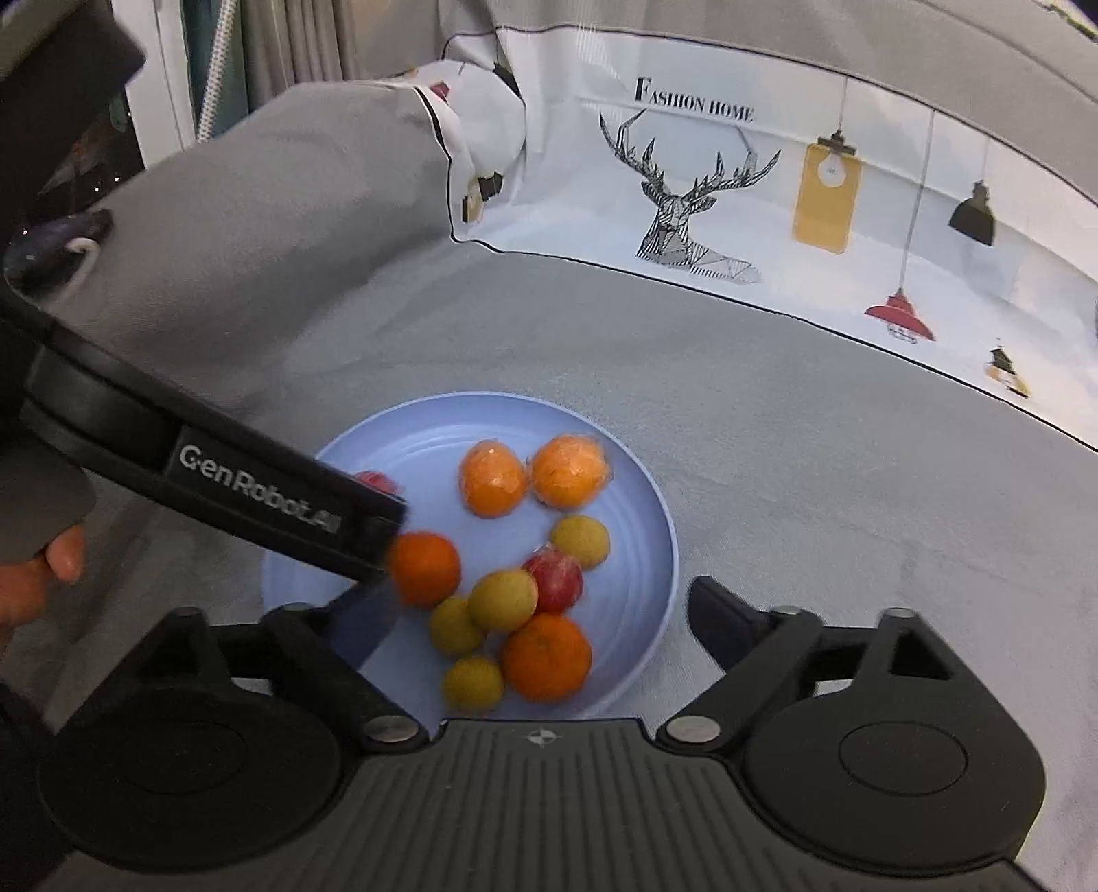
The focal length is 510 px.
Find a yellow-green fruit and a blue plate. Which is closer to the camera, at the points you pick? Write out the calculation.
Yellow-green fruit: at (581, 537), depth ≈ 24.0 cm
Blue plate: at (417, 441), depth ≈ 29.1 cm
Comparison: 24.0 < 29.1
Answer: yellow-green fruit
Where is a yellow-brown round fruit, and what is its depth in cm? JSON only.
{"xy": [455, 636], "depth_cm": 20.6}
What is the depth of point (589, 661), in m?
0.200
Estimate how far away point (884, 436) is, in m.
0.312
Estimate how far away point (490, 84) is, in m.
0.437
